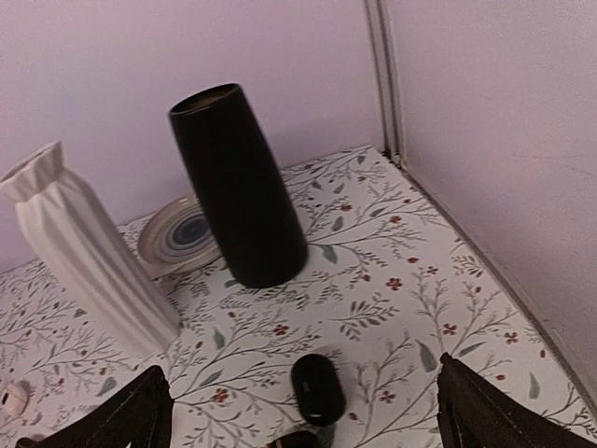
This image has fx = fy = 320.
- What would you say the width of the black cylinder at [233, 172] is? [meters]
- Probably around 0.082 meters.
